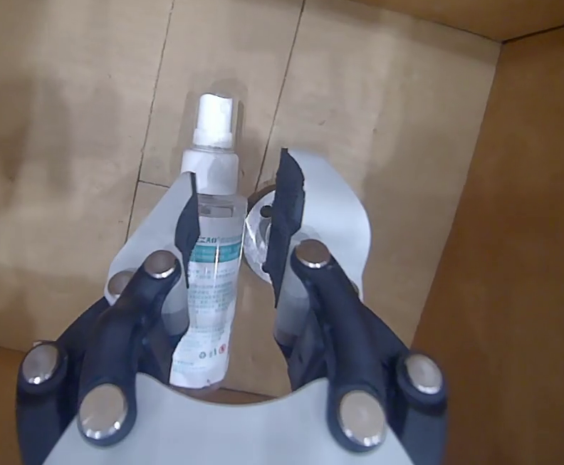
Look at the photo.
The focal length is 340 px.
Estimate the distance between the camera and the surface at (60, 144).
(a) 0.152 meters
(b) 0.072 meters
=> a
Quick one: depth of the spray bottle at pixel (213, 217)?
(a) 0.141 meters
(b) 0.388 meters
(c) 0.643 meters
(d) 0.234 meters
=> a
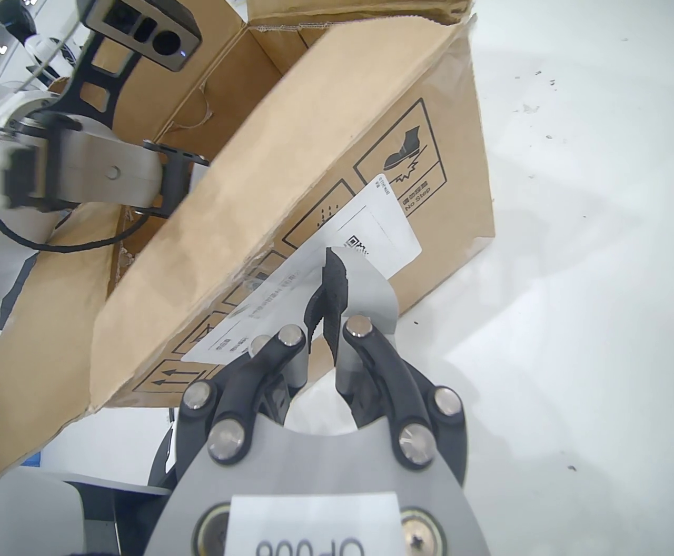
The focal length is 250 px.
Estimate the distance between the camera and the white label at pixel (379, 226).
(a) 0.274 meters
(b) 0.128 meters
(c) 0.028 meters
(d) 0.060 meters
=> b
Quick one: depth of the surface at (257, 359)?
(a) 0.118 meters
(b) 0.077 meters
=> b
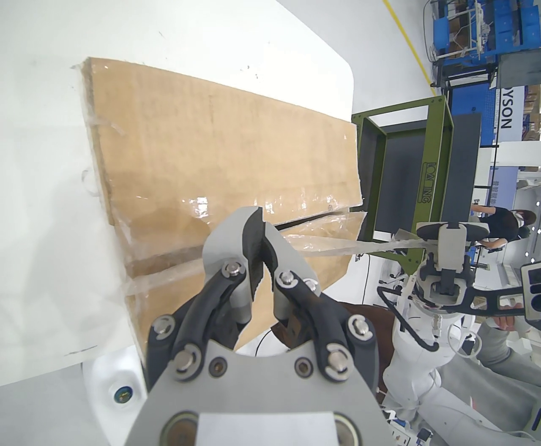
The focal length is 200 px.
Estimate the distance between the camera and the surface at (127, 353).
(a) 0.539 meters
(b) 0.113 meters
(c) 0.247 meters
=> a
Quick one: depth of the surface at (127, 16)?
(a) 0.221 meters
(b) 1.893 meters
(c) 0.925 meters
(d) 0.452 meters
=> a
